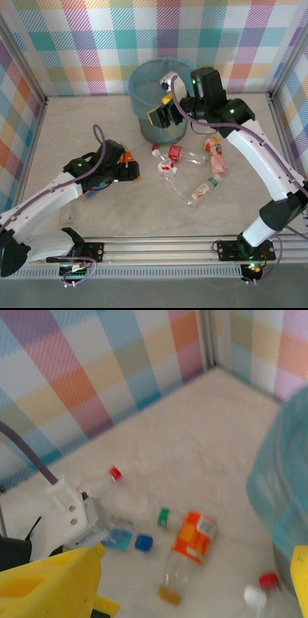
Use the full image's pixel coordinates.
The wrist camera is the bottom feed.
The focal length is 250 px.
quick check: the round blue-lined bin located at <290, 476> left or right of the tool tip
Tell me briefly. For the round blue-lined bin located at <290, 476>, it's right.
If we only count the gripper's forward direction, how far is the round blue-lined bin located at <290, 476> from the fingertips? Tell me briefly. Looks like 11.3cm.
